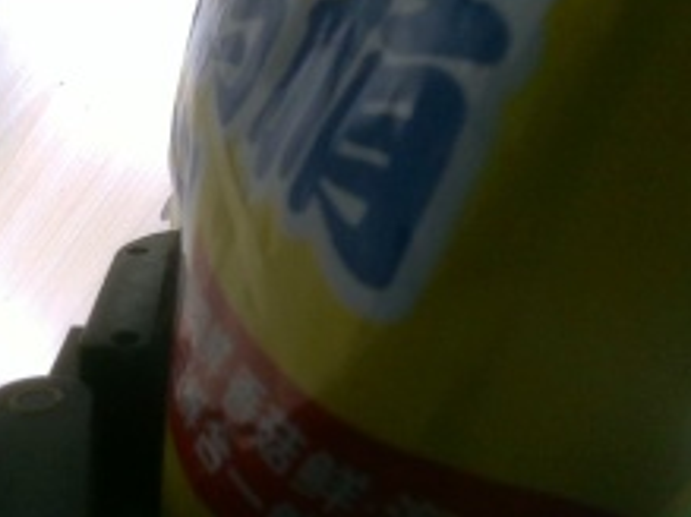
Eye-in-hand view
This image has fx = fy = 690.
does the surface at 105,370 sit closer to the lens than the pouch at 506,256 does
no
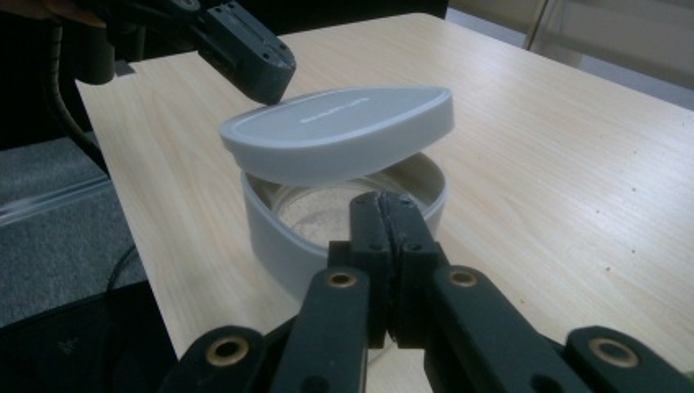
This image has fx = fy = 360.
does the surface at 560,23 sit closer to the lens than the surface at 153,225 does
no
